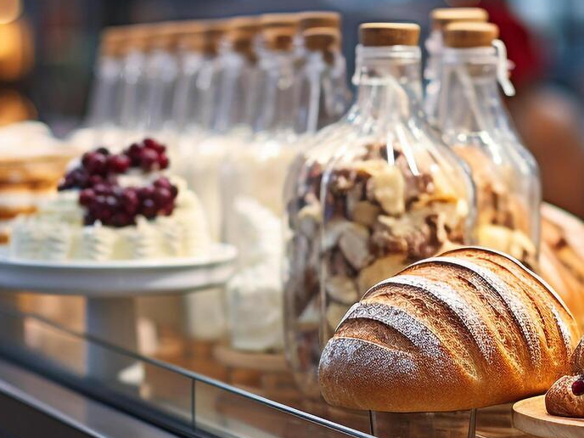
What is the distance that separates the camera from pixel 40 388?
1.96 m

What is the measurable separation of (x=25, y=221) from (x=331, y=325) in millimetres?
673

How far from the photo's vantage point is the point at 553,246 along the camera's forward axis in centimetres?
184

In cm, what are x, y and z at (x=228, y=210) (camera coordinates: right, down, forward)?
(-10, -1, 210)

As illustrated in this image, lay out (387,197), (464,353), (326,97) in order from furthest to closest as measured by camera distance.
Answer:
(326,97) → (387,197) → (464,353)

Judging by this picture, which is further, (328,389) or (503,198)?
(503,198)

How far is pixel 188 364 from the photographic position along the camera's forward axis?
1.92 meters

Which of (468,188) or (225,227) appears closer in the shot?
(468,188)

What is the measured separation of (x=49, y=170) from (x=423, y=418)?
149cm

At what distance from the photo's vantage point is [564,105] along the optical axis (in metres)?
6.79

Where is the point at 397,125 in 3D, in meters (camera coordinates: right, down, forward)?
(0.13, -0.11, 1.65)

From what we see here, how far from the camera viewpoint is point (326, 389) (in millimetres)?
1314

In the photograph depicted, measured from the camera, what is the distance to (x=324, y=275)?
5.27 feet

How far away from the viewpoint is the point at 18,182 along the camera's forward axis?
2.62 meters

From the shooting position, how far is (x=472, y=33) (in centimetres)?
179

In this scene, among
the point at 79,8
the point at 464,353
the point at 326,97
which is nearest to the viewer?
the point at 464,353

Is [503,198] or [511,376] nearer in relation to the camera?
[511,376]

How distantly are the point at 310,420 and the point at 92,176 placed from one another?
2.72 ft

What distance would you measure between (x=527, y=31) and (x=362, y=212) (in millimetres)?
3756

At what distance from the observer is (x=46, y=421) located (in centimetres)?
181

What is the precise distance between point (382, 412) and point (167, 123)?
4.23 feet

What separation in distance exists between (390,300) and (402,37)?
1.41 feet

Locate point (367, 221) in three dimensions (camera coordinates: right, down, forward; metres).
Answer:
(0.09, 0.00, 1.57)
